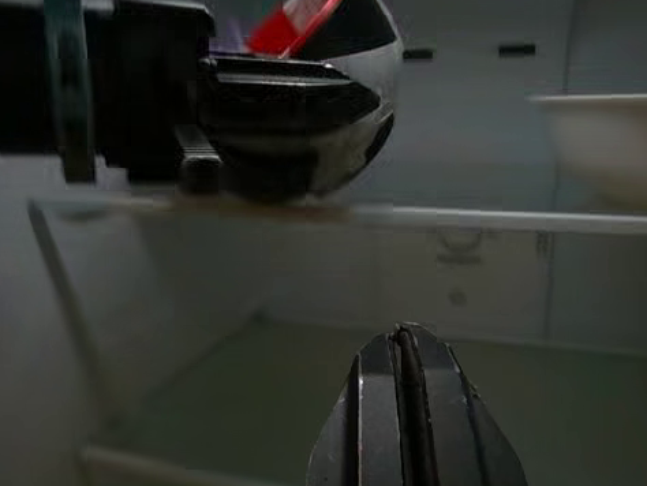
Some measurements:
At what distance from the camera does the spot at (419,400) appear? 8.1 cm
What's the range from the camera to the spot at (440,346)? 9.3 cm
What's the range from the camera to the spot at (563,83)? 50.9 cm
